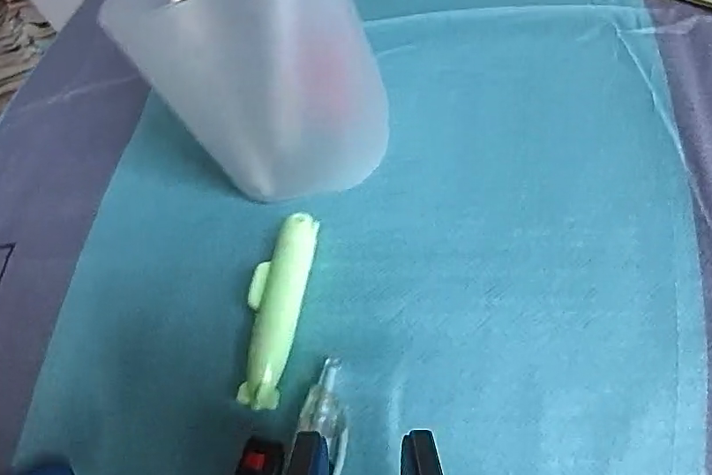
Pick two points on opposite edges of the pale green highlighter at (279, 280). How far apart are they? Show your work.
Actual size ≈ 6.6 cm
Edge pixels: (249, 407), (296, 213)
Size in pixels = √((296 − 249)² + (407 − 213)²) = 200 px
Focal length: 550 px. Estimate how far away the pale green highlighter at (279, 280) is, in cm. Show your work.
Distance = focal length × actual size ÷ size in pixels = 550 × 6.6 ÷ 200 = 18.1 cm
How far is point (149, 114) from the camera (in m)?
0.258
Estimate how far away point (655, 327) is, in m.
0.144
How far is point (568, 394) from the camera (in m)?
0.144
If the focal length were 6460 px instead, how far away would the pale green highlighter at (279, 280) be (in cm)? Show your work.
Distance = focal length × actual size ÷ size in pixels = 6460 × 6.6 ÷ 200 = 213.2 cm
